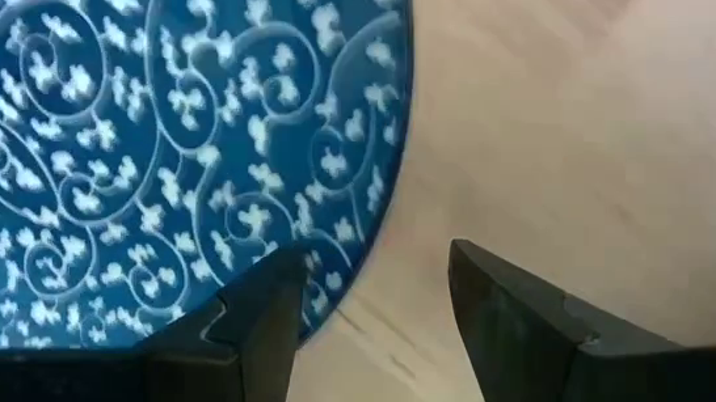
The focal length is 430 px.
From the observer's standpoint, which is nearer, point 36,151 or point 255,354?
point 255,354

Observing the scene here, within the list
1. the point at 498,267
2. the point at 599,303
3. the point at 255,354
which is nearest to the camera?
the point at 255,354

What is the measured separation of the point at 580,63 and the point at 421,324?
0.256ft

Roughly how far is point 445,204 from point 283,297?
0.165 feet

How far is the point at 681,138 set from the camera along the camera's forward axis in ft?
0.310

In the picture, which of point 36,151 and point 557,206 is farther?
point 36,151

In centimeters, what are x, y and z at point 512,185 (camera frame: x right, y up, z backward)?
(3.8, 0.4, -10.6)

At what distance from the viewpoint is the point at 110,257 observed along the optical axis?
5.19 inches

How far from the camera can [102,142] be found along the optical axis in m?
0.121

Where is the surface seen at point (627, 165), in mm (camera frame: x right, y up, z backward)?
(62, 8, -99)

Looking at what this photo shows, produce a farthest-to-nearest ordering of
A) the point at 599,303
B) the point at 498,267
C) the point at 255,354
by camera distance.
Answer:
the point at 599,303
the point at 498,267
the point at 255,354

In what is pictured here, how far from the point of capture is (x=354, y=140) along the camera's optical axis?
4.25 inches

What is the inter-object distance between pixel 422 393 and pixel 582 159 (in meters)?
0.081

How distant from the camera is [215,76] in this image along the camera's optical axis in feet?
0.359

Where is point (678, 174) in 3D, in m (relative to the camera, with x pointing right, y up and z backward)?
(0.073, 0.006, -0.097)

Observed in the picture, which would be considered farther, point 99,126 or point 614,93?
point 99,126

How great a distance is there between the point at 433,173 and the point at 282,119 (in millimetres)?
41

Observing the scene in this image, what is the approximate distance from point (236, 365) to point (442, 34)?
82 millimetres

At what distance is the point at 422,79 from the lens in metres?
0.103

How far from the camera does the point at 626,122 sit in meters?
0.096

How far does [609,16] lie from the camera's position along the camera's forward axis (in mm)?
91

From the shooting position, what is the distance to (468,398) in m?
0.127
